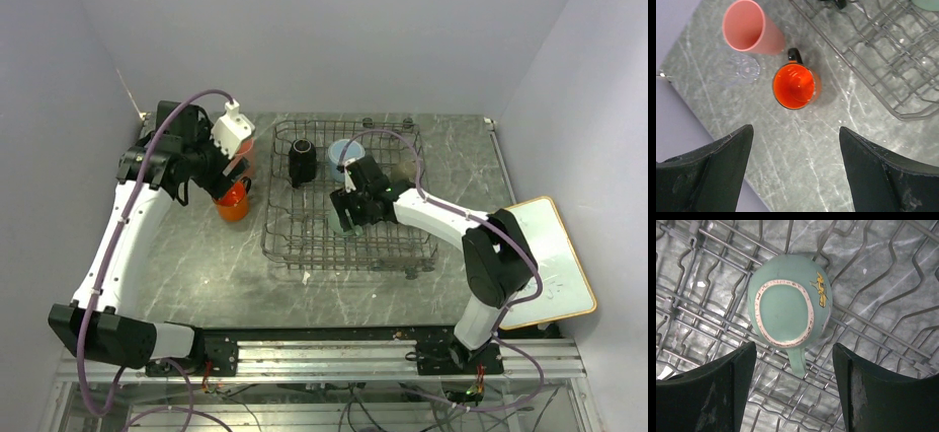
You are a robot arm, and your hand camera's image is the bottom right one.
Could you tell me how far to the left or right the mint-green cup at x=788, y=308 is from the fingers in centimetres?
left by 0.5cm
